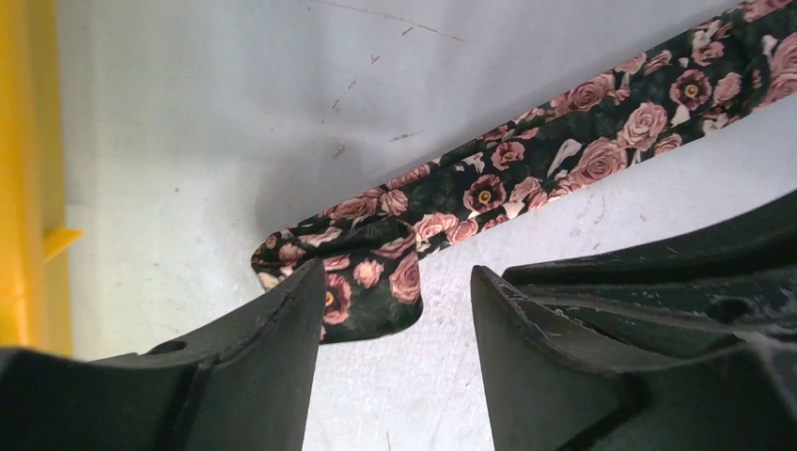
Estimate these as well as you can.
Ignoring the half of the frame that the part of the yellow tray at (37, 239) is missing from, which half remains to look at, right or left?
=> left
Suppose the black rose-printed fabric necktie at (718, 72) is slid to the right in the camera's view while the gripper stays still. Relative to the gripper, is the black rose-printed fabric necktie at (718, 72) moving toward it or away from it?
=> away from it
Mirror this picture across its horizontal midline: is the yellow tray at (37, 239) now right or left of centre?
=> left
